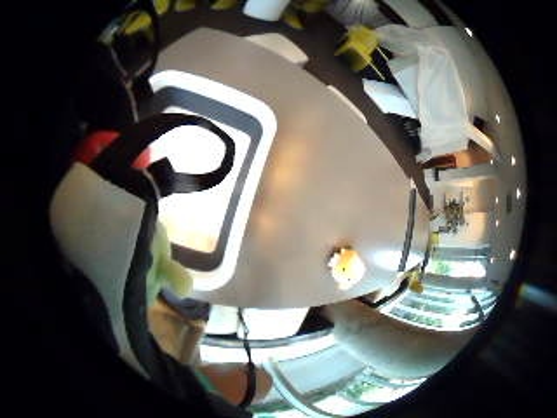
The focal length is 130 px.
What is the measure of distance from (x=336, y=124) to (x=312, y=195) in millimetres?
308

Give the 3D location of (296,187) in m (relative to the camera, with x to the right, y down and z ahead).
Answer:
(0.041, -0.041, 0.384)

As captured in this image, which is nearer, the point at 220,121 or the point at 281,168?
the point at 220,121

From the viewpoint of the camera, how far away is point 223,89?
19.4 centimetres

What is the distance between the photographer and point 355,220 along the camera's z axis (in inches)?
19.15

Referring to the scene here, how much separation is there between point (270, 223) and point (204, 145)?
0.264 m

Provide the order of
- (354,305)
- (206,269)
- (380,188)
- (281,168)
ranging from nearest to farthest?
(206,269) < (281,168) < (380,188) < (354,305)

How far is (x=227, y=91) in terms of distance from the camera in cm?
20.0

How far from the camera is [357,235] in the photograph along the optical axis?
494 mm

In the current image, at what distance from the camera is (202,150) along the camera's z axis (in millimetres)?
267

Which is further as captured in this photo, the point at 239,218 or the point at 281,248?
the point at 281,248

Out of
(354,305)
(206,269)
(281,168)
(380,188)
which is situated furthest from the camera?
(354,305)

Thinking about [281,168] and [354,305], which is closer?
[281,168]

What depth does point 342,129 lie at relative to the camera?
0.453 metres

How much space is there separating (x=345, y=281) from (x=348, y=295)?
0.771 ft

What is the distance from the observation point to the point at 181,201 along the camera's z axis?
0.848 feet

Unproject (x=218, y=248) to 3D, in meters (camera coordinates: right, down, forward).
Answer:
(-0.150, 0.110, 0.278)

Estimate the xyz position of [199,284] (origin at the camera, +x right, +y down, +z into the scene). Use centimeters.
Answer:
(-14.0, 14.1, 17.2)

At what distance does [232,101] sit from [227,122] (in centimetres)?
6.5

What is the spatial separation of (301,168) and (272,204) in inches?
5.63

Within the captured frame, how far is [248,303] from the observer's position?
0.339m

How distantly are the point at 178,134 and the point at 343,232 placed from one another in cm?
59.9

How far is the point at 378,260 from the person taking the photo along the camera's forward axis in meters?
0.582
